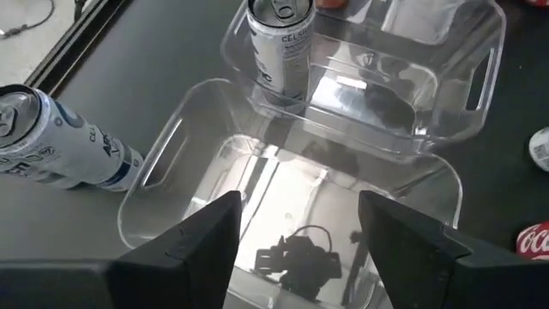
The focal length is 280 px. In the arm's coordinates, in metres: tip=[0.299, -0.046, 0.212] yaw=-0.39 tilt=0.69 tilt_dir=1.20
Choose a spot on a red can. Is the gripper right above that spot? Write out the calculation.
Red can: at (533, 241)
Going straight down, the gripper lands at: (289, 239)
Gap right in the image ≈ 0.237 m
Gap up in the image ≈ -0.006 m
Image right, in the arm's axes = (cos(yaw), sin(yaw)) = (cos(-0.39), sin(-0.39)) = (0.925, -0.380)
Image up, in the arm's axes = (-sin(yaw), cos(yaw)) = (0.380, 0.925)
Move = gap right * image right + gap up * image up = 0.237 * (0.925, -0.380) + (-0.006) * (0.380, 0.925) = (0.217, -0.096) m
New position = tip + move = (0.299, -0.046) + (0.217, -0.096) = (0.516, -0.142) m
Length of the move = sqrt(0.217^2 + (-0.096)^2) = 0.237 m
Lined up (within 0.02 m)? 0.237 >= 0.02, so no
